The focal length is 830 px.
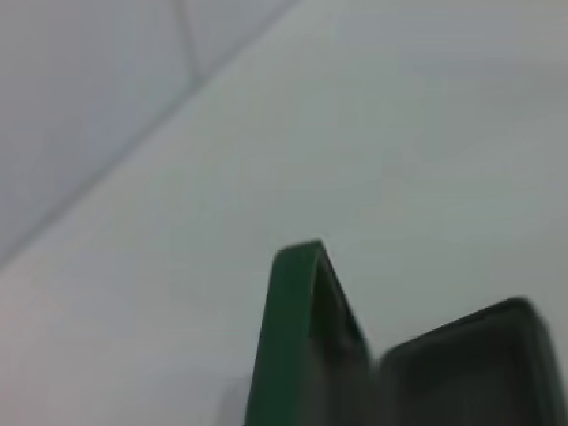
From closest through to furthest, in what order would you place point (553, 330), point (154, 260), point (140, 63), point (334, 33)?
1. point (553, 330)
2. point (154, 260)
3. point (140, 63)
4. point (334, 33)

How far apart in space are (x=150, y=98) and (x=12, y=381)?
0.20 metres

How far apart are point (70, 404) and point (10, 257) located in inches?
4.23

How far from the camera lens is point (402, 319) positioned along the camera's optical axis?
34.6cm

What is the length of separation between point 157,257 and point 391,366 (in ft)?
0.44

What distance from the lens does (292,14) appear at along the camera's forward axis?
60.4 centimetres

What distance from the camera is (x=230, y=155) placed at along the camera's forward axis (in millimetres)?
462

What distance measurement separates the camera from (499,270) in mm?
363

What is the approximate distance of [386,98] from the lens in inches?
19.49

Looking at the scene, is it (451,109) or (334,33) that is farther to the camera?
(334,33)

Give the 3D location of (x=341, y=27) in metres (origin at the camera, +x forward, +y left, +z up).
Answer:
(0.579, -0.040, 0.129)

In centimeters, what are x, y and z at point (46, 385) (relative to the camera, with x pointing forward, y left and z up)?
(33.8, 9.6, -7.0)

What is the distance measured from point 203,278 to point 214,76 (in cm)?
19.8

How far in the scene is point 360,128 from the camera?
1.546 ft

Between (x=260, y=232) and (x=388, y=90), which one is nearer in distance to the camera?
(x=260, y=232)

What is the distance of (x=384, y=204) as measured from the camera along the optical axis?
411 millimetres

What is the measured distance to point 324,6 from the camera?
0.61 metres

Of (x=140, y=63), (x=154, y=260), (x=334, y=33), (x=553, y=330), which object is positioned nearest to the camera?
(x=553, y=330)

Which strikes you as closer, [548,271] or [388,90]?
[548,271]

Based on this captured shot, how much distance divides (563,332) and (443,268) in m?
0.06

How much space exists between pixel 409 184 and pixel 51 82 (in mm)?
184

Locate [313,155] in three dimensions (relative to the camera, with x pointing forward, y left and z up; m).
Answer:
(0.454, -0.016, 0.031)

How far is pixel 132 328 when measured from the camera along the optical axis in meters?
0.36
